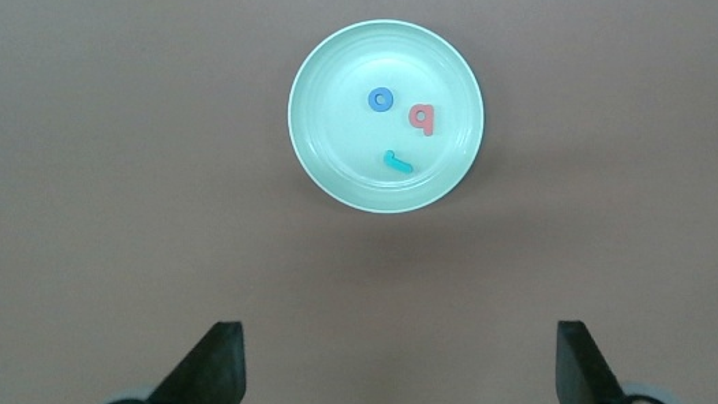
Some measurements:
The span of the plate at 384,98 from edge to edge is 197 mm.
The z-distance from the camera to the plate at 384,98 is 548 mm.
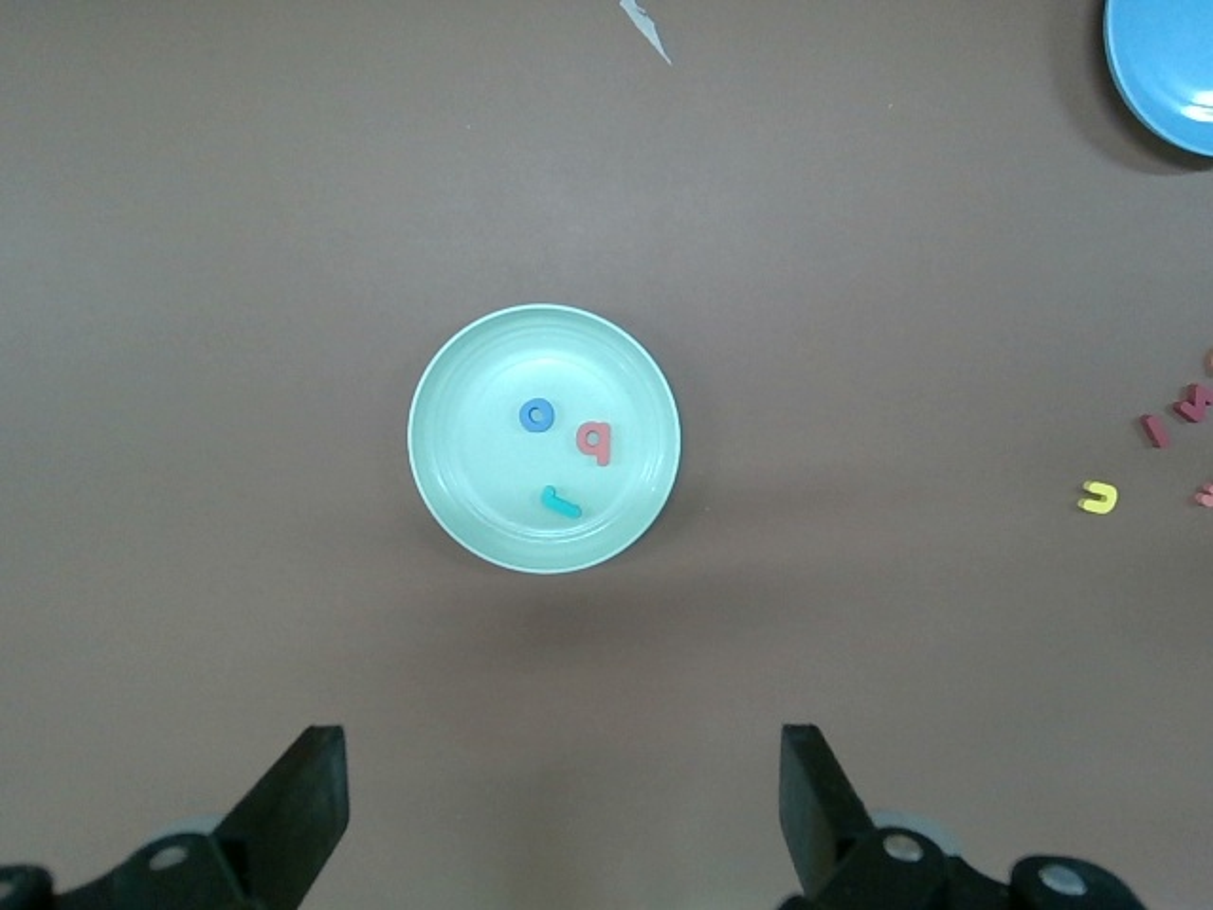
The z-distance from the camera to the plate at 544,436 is 551 mm.
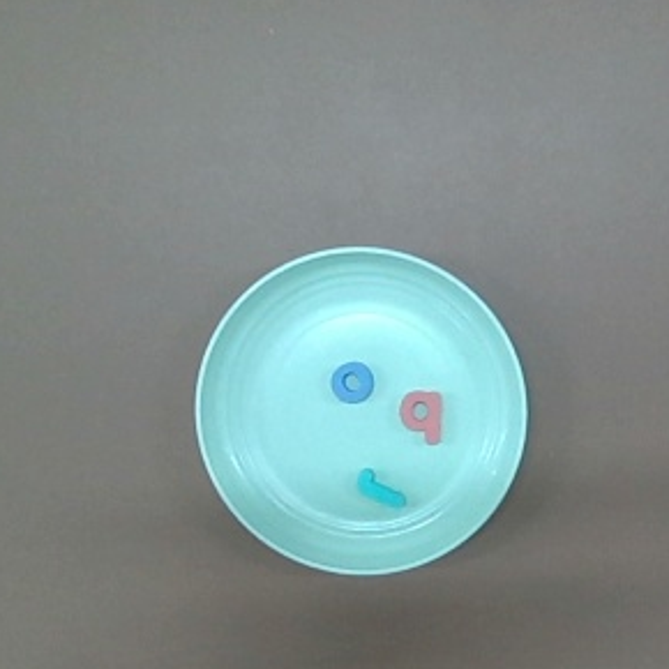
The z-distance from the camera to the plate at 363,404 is 551 mm.
